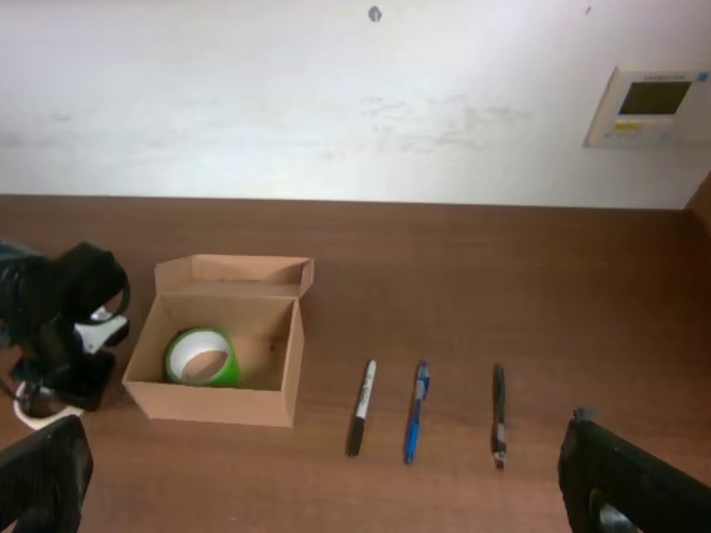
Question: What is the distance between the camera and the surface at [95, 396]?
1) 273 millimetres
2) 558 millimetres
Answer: 2) 558 millimetres

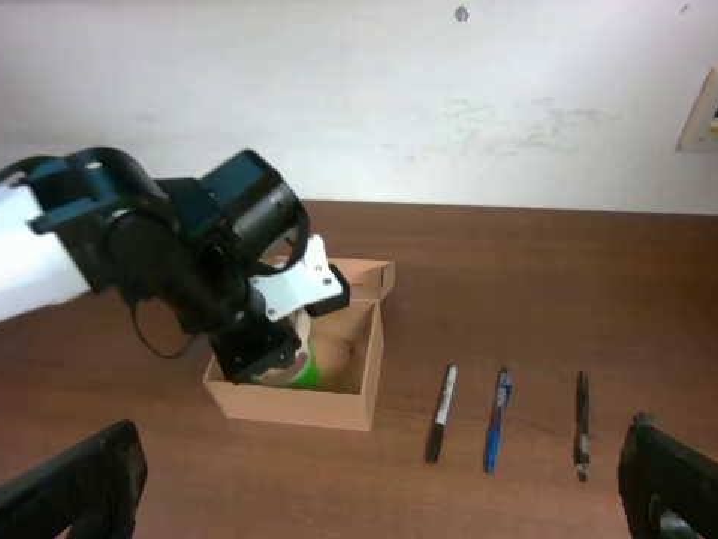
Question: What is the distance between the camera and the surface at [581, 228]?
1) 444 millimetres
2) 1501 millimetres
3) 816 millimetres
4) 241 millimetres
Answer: 3) 816 millimetres

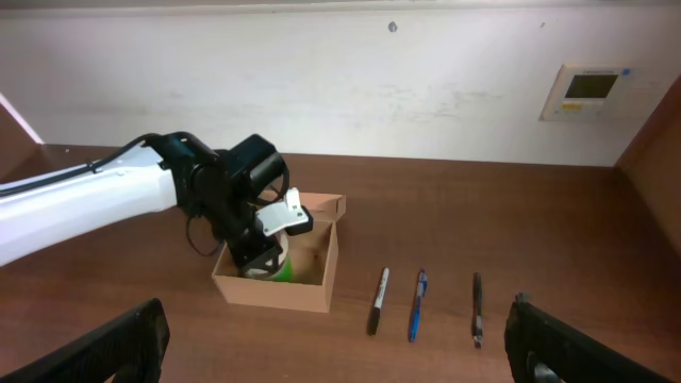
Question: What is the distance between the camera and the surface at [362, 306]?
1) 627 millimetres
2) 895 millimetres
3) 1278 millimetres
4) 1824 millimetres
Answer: 1) 627 millimetres

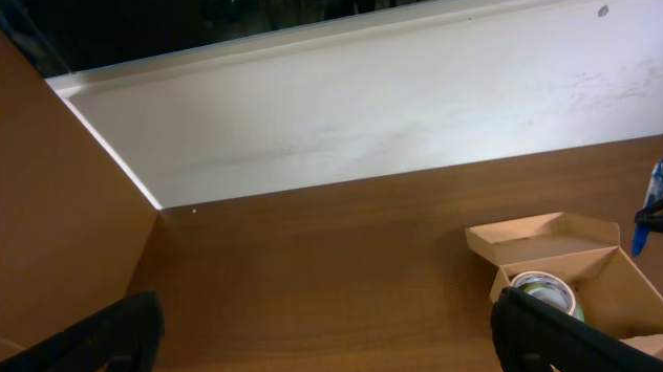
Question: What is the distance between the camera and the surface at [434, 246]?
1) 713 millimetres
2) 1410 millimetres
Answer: 1) 713 millimetres

